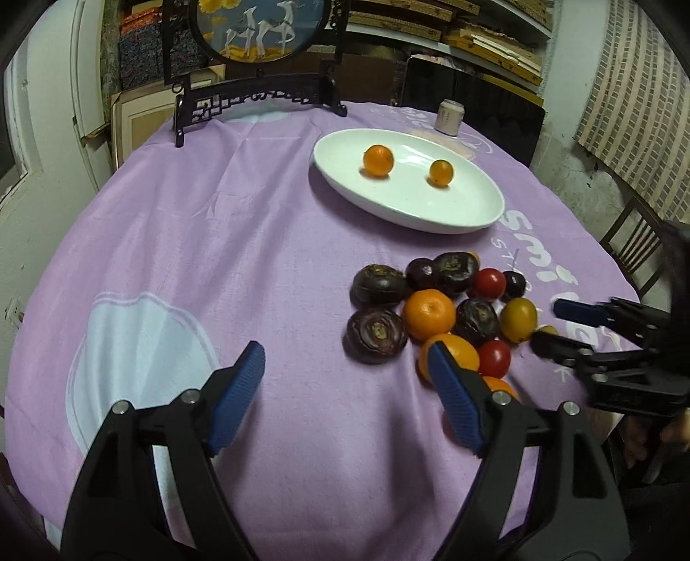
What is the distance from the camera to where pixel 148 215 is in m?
0.233

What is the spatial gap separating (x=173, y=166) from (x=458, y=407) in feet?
1.441

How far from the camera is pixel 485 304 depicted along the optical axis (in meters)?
0.191

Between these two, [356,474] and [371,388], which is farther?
[371,388]

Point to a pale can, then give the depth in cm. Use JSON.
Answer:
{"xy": [449, 116], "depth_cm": 53.7}

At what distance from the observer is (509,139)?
121.1cm

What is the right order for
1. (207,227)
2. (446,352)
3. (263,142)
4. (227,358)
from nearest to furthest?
(446,352) < (227,358) < (207,227) < (263,142)

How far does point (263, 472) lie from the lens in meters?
0.109

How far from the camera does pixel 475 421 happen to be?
6.5cm

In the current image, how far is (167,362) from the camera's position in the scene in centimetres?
13.9

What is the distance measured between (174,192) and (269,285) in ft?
0.671

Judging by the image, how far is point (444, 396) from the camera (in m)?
0.092

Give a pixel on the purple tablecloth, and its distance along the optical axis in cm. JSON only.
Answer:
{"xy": [259, 259], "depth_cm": 20.8}

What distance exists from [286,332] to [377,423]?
8.3 centimetres

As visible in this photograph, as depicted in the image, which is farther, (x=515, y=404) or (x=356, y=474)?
(x=356, y=474)

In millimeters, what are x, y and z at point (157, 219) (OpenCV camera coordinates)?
(-203, -60, 231)

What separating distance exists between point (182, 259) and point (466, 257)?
0.802ft

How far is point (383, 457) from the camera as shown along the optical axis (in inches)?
4.87

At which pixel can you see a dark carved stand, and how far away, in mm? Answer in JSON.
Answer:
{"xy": [259, 94], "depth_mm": 464}

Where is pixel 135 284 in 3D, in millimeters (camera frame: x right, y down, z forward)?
(-178, 9, 173)
